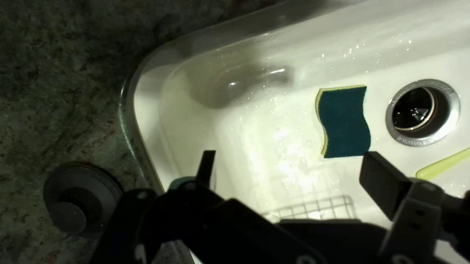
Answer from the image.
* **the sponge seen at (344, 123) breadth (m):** 0.071
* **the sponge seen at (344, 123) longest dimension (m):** 0.121
